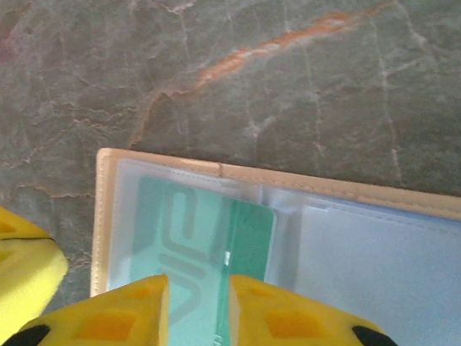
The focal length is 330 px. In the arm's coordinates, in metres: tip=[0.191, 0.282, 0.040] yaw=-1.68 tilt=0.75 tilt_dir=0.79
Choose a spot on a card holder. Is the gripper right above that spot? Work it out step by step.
Card holder: at (381, 254)
Where the gripper would land: (238, 270)
Gap right in the image ≈ 0.042 m
Gap up in the image ≈ 0.011 m
Image right, in the arm's axes = (cos(yaw), sin(yaw)) = (cos(-1.68), sin(-1.68)) = (-0.109, -0.994)
Image up, in the arm's axes = (-sin(yaw), cos(yaw)) = (0.994, -0.109)
Move = gap right × image right + gap up × image up = 0.042 × (-0.109, -0.994) + 0.011 × (0.994, -0.109) = (0.006, -0.043) m
Goal = tip + move = (0.191, 0.282) + (0.006, -0.043) = (0.197, 0.239) m
Distance to move = √(0.006² + (-0.043)²) = 0.043 m
Lined up (within 0.02 m)? 0.043 ≥ 0.02, so no
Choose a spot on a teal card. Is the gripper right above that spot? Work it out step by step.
Teal card: at (178, 237)
Where the gripper would land: (238, 270)
Gap right in the image ≈ -0.026 m
Gap up in the image ≈ 0.007 m
Image right, in the arm's axes = (cos(yaw), sin(yaw)) = (cos(-1.68), sin(-1.68)) = (-0.109, -0.994)
Image up, in the arm's axes = (-sin(yaw), cos(yaw)) = (0.994, -0.109)
Move = gap right × image right + gap up × image up = -0.026 × (-0.109, -0.994) + 0.007 × (0.994, -0.109) = (0.010, 0.025) m
Goal = tip + move = (0.191, 0.282) + (0.010, 0.025) = (0.201, 0.307) m
Distance to move = √(0.010² + 0.025²) = 0.027 m
Lined up (within 0.02 m)? 0.027 ≥ 0.02, so no
